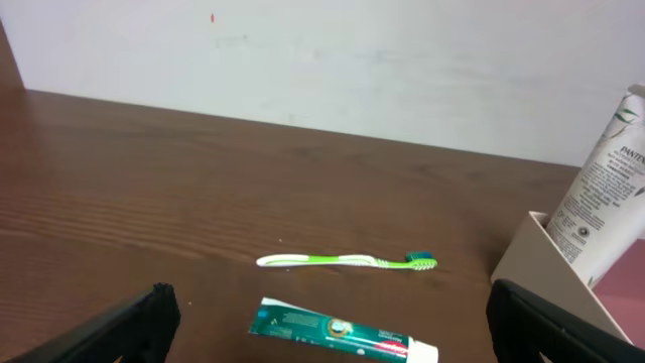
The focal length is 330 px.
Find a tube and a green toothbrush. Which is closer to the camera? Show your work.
Tube: pixel (285, 322), depth: about 26.0 cm
Green toothbrush: pixel (419, 260), depth: about 35.0 cm
Comparison: 26.0 < 35.0
Answer: tube
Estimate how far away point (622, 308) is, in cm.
33.4
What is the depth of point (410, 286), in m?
0.32
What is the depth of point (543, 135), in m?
0.60
